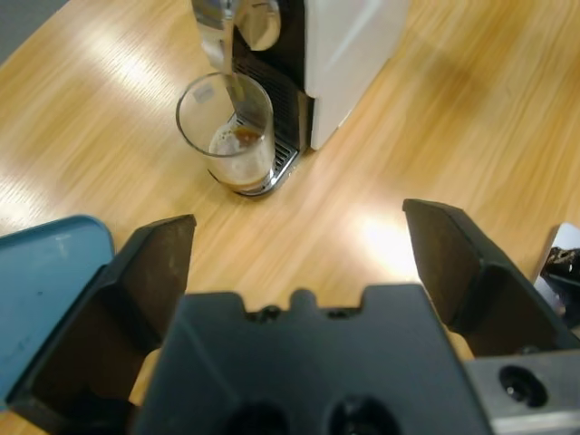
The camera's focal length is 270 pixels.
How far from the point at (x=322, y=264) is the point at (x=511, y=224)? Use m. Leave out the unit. 0.215
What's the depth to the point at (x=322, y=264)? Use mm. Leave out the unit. 284
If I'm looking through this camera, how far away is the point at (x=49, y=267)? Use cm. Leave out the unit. 27.8
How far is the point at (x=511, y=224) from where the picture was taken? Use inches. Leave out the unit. 11.6
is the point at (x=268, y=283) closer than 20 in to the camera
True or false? True.
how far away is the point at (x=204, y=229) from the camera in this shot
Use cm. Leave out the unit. 29.0
